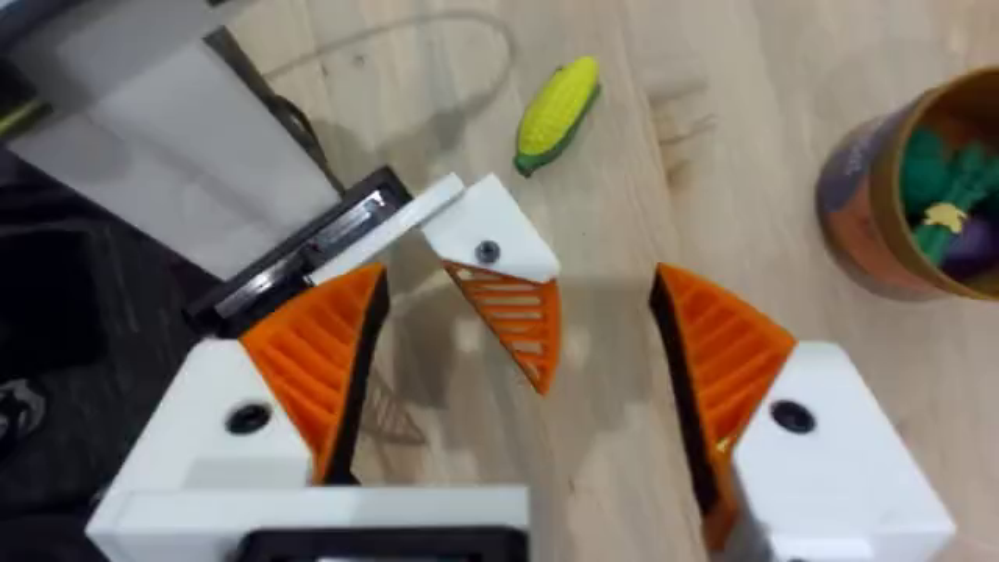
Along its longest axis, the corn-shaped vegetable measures 96 mm.
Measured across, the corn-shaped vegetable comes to 36 mm.
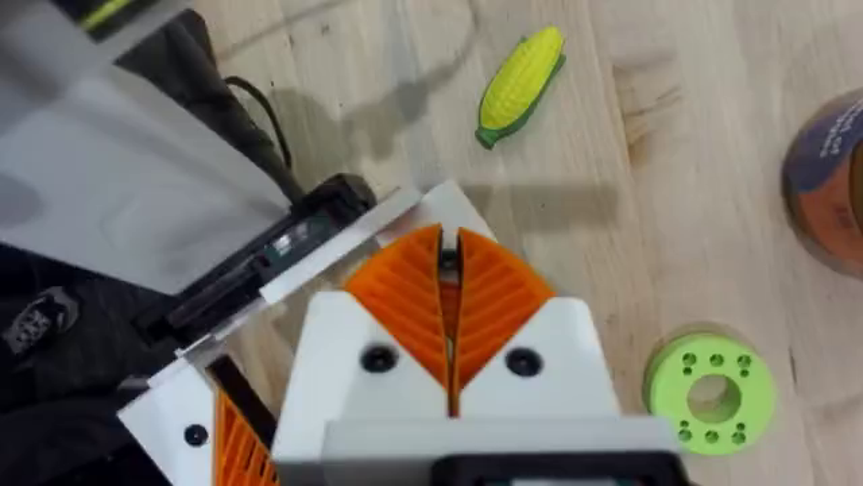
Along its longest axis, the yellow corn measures 94 mm.
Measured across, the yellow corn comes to 35 mm.
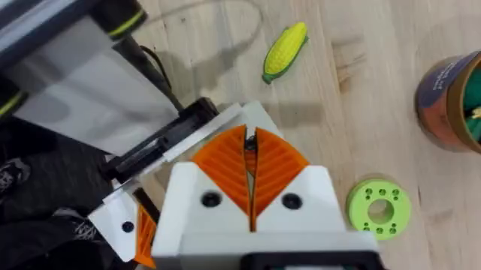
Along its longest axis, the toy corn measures 93 mm.
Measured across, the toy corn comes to 36 mm.
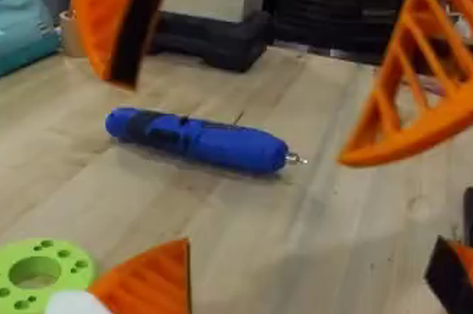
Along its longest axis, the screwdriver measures 230 mm.
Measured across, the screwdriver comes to 50 mm.
